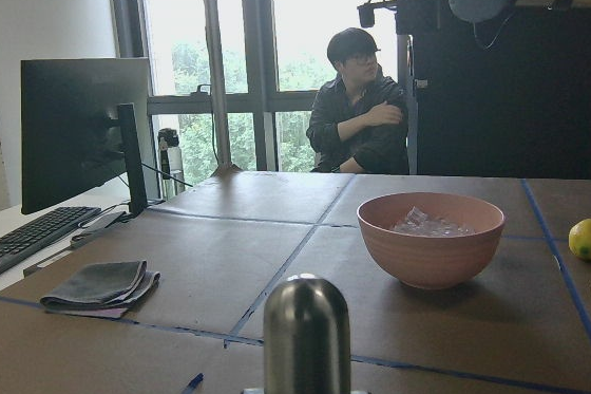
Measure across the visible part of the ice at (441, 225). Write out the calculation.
Actual size ≈ 9.9 cm
Endpoints: (404, 219), (473, 230)
Apparent size = √((473 - 404)² + (230 - 219)²) = 70 px
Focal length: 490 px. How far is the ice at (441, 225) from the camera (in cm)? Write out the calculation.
Distance from the camera = focal length × actual size / apparent size = 490 × 9.9 / 70 = 69.3 cm
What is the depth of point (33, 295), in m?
0.734
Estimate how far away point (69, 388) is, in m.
0.513
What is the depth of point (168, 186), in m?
1.434
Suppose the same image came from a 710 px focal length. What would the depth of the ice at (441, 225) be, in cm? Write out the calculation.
Distance from the camera = focal length × actual size / apparent size = 710 × 9.9 / 70 = 100.4 cm
